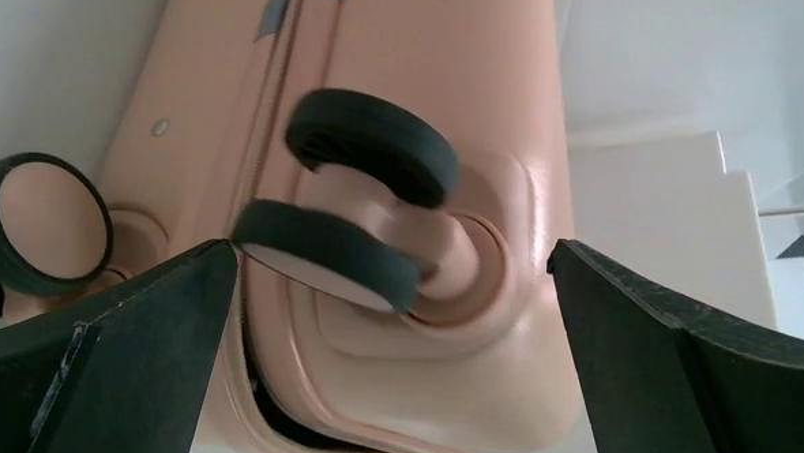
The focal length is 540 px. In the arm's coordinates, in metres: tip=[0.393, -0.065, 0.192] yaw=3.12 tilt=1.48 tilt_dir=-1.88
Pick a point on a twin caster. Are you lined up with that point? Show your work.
Twin caster: at (368, 188)
Spot straight below the gripper: (48, 279)
Gap right in the picture ~ 0.005 m
Gap up in the picture ~ 0.022 m
Picture right, in the arm's axes = (cos(yaw), sin(yaw)) = (cos(3.12), sin(3.12)) = (-1.000, 0.022)
Picture up, in the arm's axes = (-sin(yaw), cos(yaw)) = (-0.022, -1.000)
Move = gap right * picture right + gap up * picture up = 0.005 * (-1.000, 0.022) + 0.022 * (-0.022, -1.000) = (-0.005, -0.022) m
New position = tip + move = (0.393, -0.065) + (-0.005, -0.022) = (0.388, -0.087) m
Length of the move = sqrt((-0.005)**2 + (-0.022)**2) = 0.023 m
Lined up (within 0.02 m)? 0.023 >= 0.02, so no
